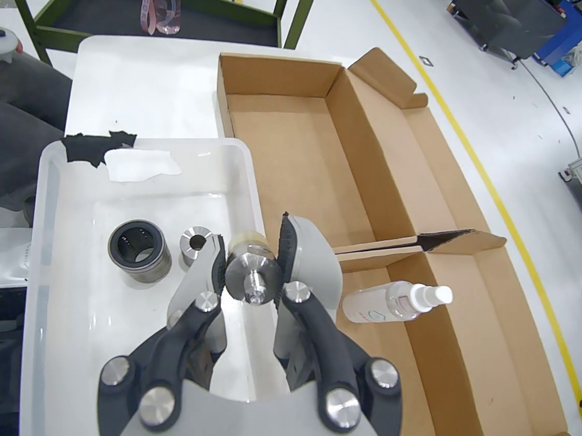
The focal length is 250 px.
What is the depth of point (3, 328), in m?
0.53
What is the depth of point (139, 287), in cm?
28.7
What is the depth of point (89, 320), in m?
0.26
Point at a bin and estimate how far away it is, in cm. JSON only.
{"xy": [34, 336], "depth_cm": 17.2}
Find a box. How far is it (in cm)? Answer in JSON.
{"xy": [456, 388], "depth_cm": 27.2}
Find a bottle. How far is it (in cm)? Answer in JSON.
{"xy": [393, 301], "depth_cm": 24.0}
